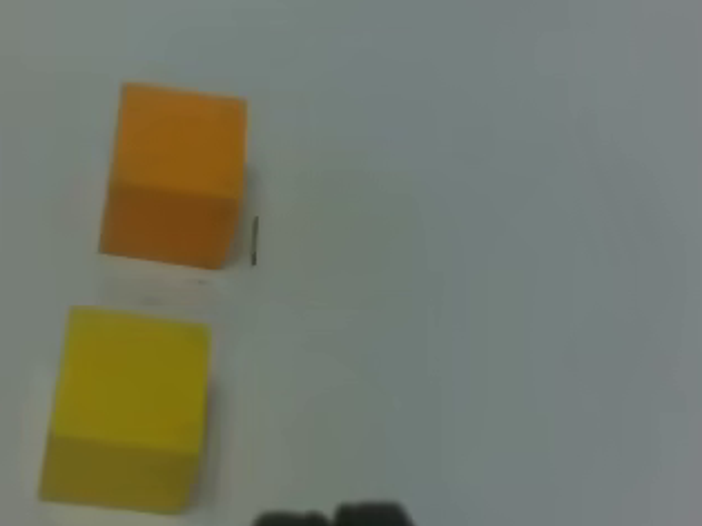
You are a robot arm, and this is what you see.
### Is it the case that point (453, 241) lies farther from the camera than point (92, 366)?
Yes.

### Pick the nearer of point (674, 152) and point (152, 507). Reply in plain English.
That would be point (152, 507).

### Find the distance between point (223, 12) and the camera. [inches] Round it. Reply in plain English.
20 inches, roughly.

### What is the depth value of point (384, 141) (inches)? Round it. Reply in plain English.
Close to 19 inches.

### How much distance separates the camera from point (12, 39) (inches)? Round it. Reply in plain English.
Somewhere near 19 inches.

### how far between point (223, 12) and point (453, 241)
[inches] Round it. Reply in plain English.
About 5 inches, straight-line.

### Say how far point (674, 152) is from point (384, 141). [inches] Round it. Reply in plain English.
Close to 4 inches.

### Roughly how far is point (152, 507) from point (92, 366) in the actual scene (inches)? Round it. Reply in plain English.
That's roughly 2 inches.

